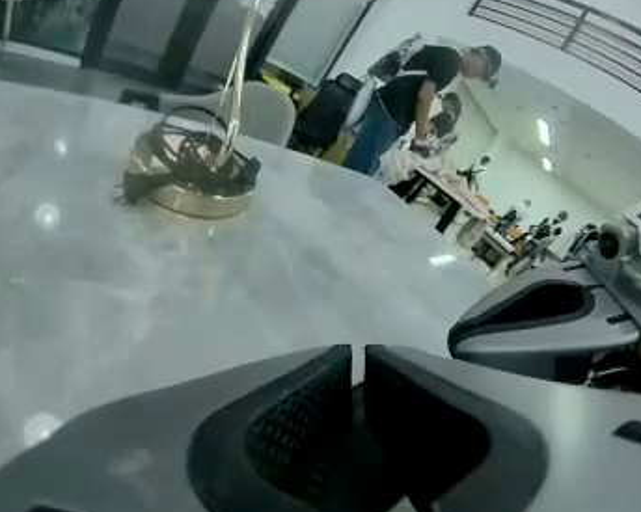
Point (315, 395) — depth? Tell me briefly.
Maybe 3.4in.

Range to point (403, 272)? Tell me briefly.
Roughly 15.8in.

What's the 3D distance point (315, 395) to point (101, 272)? Tell me briefly.
Approximately 6.9in.

Distance from camera: which is greater, point (109, 341) or point (325, 270)? Tell me briefly.
Looks like point (325, 270).

Answer this for the image: point (161, 209) closer to the camera than point (101, 272)? (Y/N)
N

How distant is point (109, 350) from point (403, 272)? Answer in a sentence.
I'd say 13.9in.

Estimate how far from the lens point (109, 350) is. Tell me briefly.
Depth: 5.8in.

